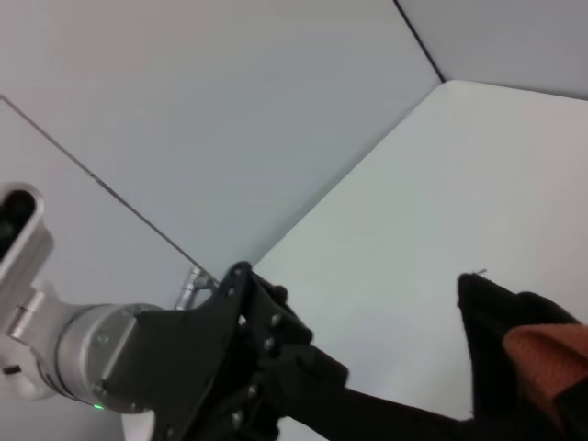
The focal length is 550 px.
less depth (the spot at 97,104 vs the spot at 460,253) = spot at 460,253
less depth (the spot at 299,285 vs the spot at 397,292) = spot at 397,292
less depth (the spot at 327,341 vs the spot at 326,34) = spot at 327,341
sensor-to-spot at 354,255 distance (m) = 0.602
